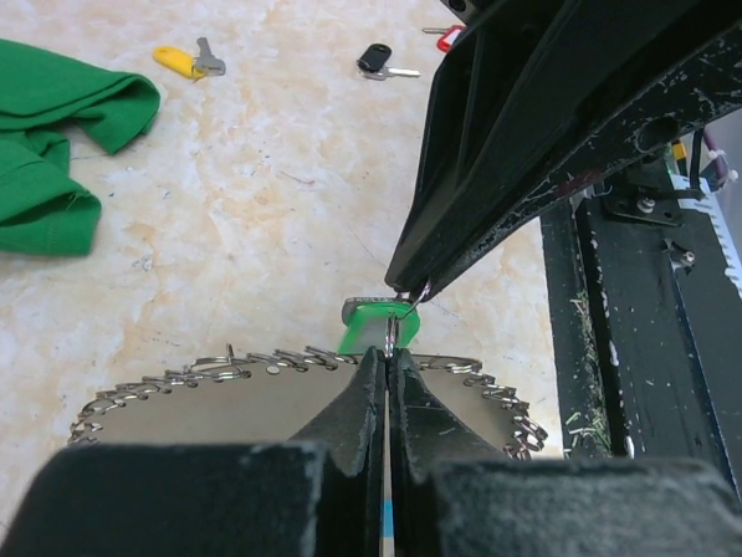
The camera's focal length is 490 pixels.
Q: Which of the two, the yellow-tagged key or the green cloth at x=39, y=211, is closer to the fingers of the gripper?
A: the green cloth
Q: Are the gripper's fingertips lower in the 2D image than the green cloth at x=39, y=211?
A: yes
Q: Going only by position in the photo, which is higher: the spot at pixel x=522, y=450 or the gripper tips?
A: the gripper tips
